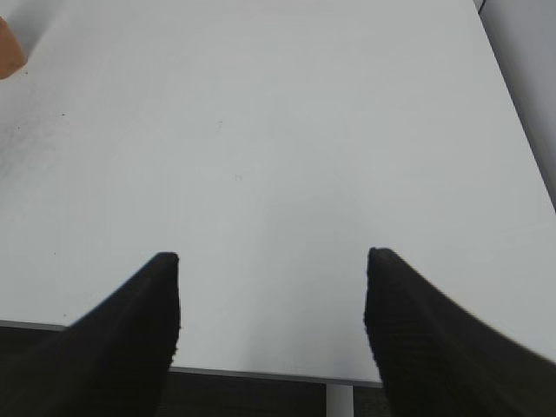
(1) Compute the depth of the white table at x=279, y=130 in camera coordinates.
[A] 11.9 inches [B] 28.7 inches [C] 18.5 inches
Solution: [C] 18.5 inches
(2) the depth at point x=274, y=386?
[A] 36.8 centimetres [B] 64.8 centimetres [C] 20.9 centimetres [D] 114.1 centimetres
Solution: [A] 36.8 centimetres
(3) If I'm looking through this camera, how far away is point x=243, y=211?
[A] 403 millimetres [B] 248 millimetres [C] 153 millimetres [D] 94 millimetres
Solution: [A] 403 millimetres
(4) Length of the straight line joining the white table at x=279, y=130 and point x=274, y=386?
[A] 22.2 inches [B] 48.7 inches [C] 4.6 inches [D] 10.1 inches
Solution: [D] 10.1 inches
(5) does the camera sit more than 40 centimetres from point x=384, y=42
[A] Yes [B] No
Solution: [A] Yes
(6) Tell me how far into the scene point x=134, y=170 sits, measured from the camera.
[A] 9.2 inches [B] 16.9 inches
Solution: [B] 16.9 inches
